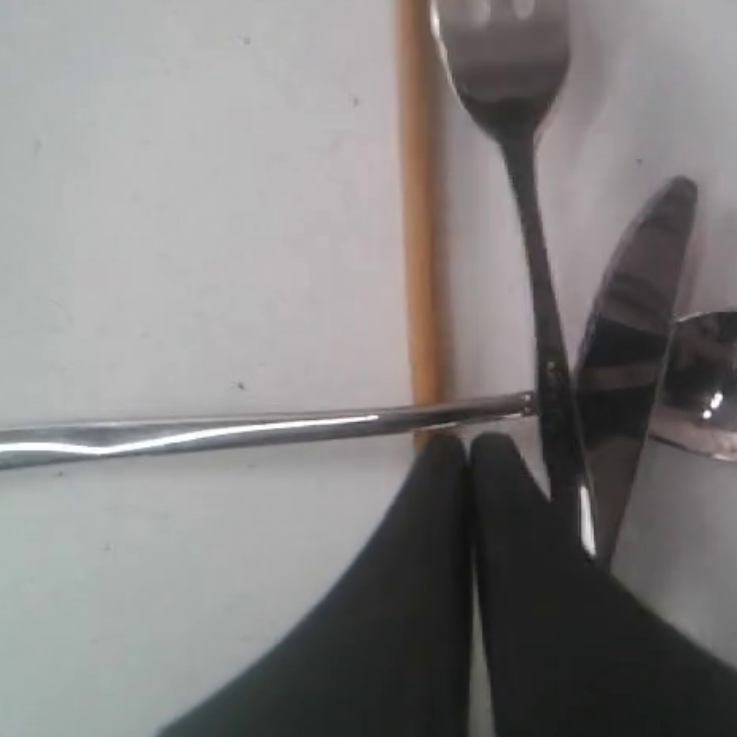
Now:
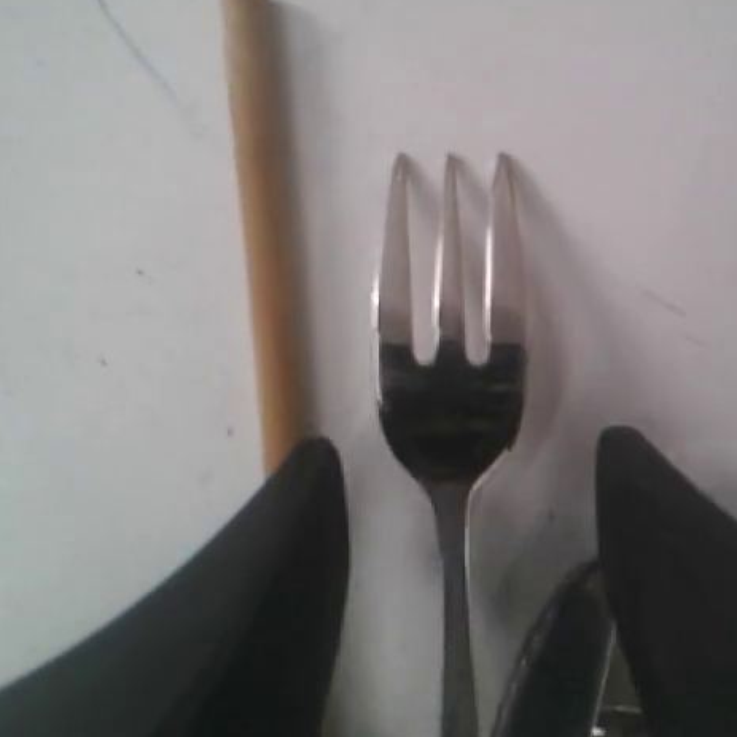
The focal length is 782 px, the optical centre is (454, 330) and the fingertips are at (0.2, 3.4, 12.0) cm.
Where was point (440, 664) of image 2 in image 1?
[532, 311]
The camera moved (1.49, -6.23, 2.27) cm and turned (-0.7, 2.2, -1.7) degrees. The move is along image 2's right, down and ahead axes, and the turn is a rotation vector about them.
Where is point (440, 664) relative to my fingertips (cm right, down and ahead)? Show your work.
Match in image 1: (532, 311)
Lens distortion: small
With the camera's turn undone = (532, 311) rotated by (0.7, -2.2, 1.7) degrees = (502, 303)
Disparity in y = 303 - 664 = -361 px
Pixels from centre = 303 - 330 = -27 px
Depth = (focal length * move down - pixels from centre * move ahead) / disparity = (782 * (-6.23) - (-27) * 2.27) / (-361) = (-4871.86 - (-61.29)) / (-361) = -4810.57 / (-361) = 13.3 cm
Right of the camera = (x - centre x) * depth / focal length = (440 - 454) * 13.3 / 782 = -0.2 cm
Down from the camera = (y - centre y) * depth / focal length = (664 - 330) * 13.3 / 782 = 5.7 cm
Offset = (right, down, depth) - fingertips = (-0.2, 5.7, 13.3) - (0.2, 3.4, 12.0) = (-0.4, 2.3, 1.3) cm
Would the fingertips close on that exact spot? no
